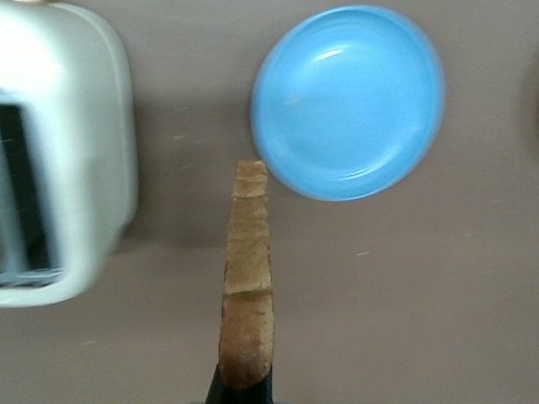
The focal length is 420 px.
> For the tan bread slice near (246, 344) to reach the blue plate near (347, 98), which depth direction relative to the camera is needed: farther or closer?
Farther.
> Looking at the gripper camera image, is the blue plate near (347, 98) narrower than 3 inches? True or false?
False.
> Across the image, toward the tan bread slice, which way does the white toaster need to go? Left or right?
Right.
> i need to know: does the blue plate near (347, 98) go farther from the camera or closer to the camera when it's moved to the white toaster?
Closer.
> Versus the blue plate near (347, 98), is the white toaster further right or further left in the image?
Left.
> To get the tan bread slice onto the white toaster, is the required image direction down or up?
Up.
